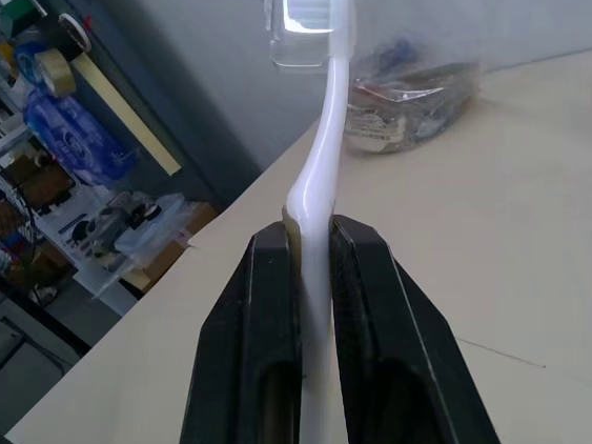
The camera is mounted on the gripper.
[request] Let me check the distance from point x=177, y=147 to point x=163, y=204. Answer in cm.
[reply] I get 24.9 centimeters.
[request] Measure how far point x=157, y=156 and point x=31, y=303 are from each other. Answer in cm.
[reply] Close to 56.6 centimeters.
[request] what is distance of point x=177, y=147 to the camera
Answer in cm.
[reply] 100.3 centimeters from the camera.
